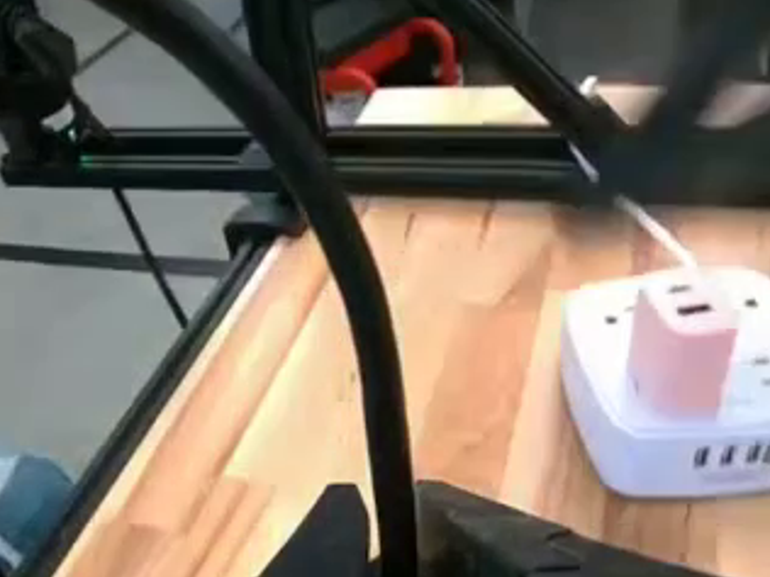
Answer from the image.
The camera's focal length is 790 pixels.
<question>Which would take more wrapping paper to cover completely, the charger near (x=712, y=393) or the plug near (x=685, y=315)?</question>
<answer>the charger</answer>
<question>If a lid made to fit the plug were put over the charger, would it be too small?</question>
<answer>yes</answer>
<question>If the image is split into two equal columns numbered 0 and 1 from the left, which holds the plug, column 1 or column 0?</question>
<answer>column 1</answer>
